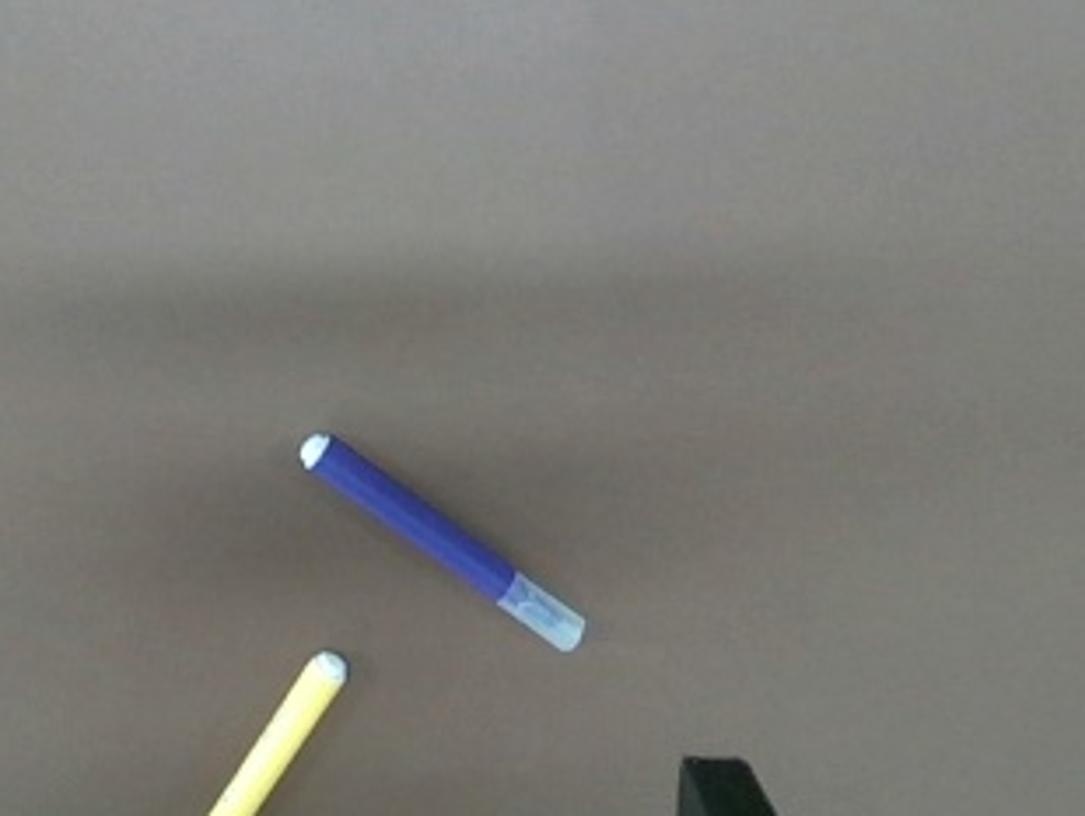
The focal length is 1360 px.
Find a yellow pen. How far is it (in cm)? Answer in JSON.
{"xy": [323, 677], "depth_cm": 54.3}
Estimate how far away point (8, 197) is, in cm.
52.0
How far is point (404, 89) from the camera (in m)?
0.507
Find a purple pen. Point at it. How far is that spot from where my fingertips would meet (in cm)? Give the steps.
Where the fingertips would meet: pixel (282, 787), depth ≈ 16.4 cm
Purple pen: pixel (330, 460), depth ≈ 52.8 cm
Forward = object depth - fingertip depth = 52.8 - 16.4 = 36.4 cm
Right of the fingertips ≈ -0.4 cm
Down from the fingertips ≈ 1.0 cm
Total distance = sqrt(forward^2 + right^2 + down^2) = sqrt(36.4^2 + (-0.4)^2 + 1.0^2) = 36.4 cm
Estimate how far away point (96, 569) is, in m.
0.546
